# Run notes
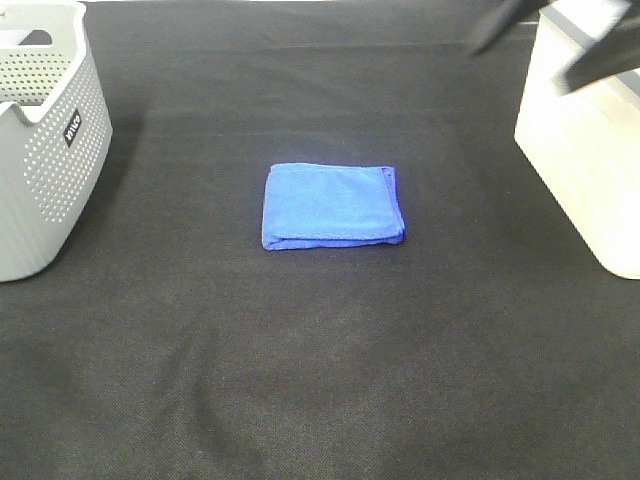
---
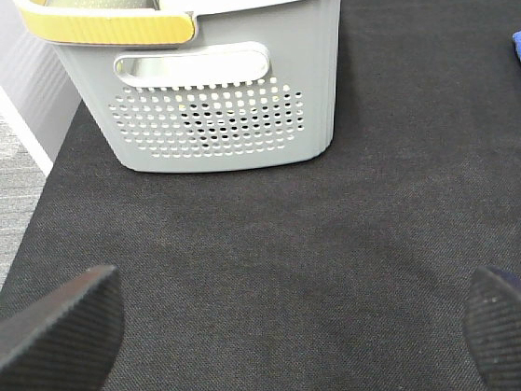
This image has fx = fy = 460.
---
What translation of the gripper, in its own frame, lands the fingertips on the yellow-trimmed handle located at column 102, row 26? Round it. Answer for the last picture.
Left: 0.13 m, then up: 0.06 m, then forward: 0.24 m
